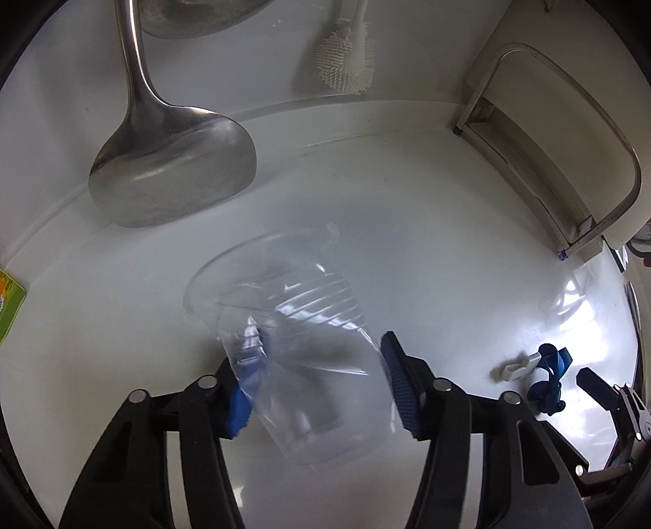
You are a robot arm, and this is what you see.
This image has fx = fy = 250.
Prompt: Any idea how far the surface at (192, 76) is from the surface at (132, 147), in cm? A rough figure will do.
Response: 8 centimetres.

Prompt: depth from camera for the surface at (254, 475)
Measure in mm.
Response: 96 millimetres.

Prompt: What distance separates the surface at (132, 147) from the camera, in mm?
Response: 65 millimetres.

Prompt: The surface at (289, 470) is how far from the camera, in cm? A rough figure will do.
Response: 10 centimetres.

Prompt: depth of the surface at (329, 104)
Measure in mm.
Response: 172 millimetres.

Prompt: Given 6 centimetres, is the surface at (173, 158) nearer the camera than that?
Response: No.

